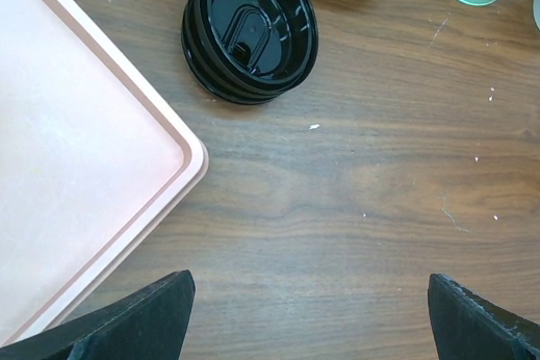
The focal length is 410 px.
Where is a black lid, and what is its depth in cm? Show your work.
Location: (249, 28)
Opposite edges: (182, 33), (316, 33)
Apparent span = 316 - 182 = 134 px
Real span ≈ 9.0 cm
Distance = focal length · real span / apparent span = 410 · 9.0 / 134 = 27.5 cm
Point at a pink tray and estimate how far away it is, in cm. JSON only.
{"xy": [94, 156], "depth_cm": 26.9}
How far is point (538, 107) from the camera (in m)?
0.437
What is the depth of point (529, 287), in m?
0.441
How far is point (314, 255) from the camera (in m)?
0.347
